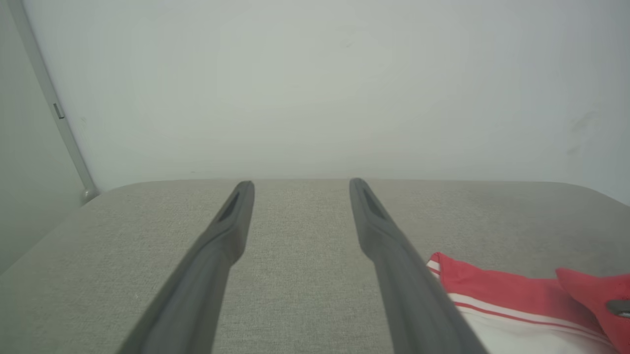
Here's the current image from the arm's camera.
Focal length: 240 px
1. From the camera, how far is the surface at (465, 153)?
0.681 meters
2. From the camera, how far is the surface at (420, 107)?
0.607 meters
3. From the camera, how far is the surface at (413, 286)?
0.060 meters
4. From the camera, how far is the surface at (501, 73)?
0.582 meters
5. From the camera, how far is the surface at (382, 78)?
0.569 meters
